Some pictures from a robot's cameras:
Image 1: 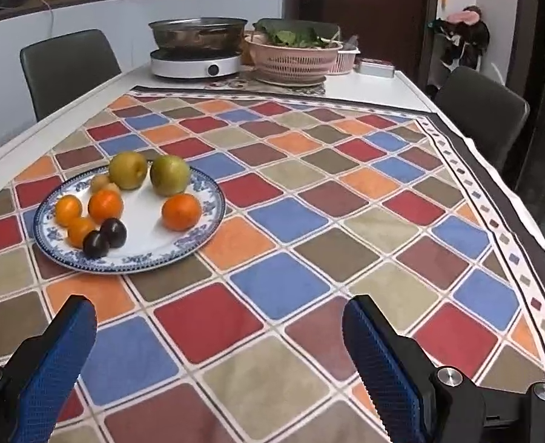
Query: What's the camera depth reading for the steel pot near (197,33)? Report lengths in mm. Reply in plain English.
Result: From where the picture was taken, the steel pot near (197,33) is about 799 millimeters away.
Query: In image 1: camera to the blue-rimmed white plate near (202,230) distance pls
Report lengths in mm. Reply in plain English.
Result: From the lens, the blue-rimmed white plate near (202,230) is about 373 millimeters away.
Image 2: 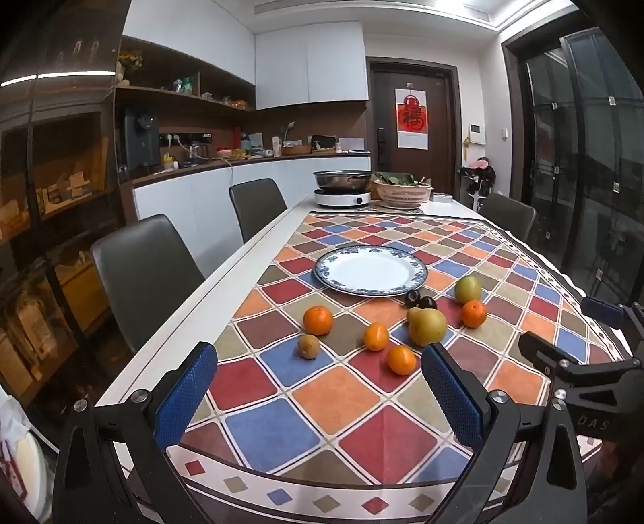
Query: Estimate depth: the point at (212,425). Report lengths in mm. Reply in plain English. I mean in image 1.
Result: The point at (212,425) has a depth from the camera of 221 millimeters.
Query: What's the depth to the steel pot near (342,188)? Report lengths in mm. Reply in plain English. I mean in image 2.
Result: Judging by eye, the steel pot near (342,188) is 982 millimeters from the camera.
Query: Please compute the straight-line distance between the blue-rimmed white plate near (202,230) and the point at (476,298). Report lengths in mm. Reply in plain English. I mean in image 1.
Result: Taking depth into account, the blue-rimmed white plate near (202,230) and the point at (476,298) are 290 millimeters apart.
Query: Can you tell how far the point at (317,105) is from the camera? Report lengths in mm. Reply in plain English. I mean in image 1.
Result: The distance from the camera to the point at (317,105) is 771 millimeters.
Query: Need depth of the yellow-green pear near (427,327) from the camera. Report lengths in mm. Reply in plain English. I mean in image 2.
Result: Judging by eye, the yellow-green pear near (427,327) is 268 millimeters from the camera.
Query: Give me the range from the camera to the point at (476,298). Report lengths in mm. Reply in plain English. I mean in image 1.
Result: From where the picture was taken, the point at (476,298) is about 334 millimeters away.
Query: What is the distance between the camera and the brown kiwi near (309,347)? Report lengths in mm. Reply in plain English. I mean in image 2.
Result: In camera coordinates, the brown kiwi near (309,347) has a depth of 275 millimeters.
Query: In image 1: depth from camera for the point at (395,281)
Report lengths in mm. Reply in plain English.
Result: Judging by eye, the point at (395,281) is 351 millimeters from the camera.
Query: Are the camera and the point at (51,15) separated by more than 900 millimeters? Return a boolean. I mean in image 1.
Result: true
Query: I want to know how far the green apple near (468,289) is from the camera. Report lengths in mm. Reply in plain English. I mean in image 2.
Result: The green apple near (468,289) lies at roughly 338 millimeters from the camera.
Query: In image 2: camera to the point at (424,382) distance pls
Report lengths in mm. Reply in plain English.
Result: The camera is separated from the point at (424,382) by 238 millimeters.
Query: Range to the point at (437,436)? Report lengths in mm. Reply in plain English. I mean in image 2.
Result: The photo places the point at (437,436) at a depth of 176 millimeters.
